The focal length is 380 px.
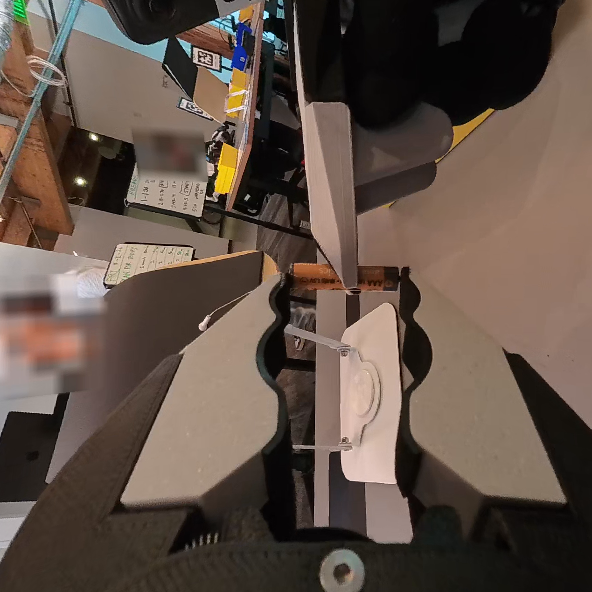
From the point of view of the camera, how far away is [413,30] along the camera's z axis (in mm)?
131

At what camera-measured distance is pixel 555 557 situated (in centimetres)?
4.8

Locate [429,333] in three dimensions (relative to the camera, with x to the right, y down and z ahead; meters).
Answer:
(0.036, 0.010, 0.095)

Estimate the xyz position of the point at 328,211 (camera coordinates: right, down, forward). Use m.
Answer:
(0.013, -0.030, 0.137)

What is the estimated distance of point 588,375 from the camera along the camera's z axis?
229 mm

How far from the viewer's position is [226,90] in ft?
9.19

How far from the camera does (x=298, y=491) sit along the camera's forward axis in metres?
2.53

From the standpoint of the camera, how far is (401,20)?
5.08 inches

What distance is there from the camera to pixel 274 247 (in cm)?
455.4

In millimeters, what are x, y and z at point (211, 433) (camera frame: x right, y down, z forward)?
(-16, 27, 74)

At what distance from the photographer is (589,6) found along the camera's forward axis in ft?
0.92

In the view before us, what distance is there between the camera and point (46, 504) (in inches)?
2.58
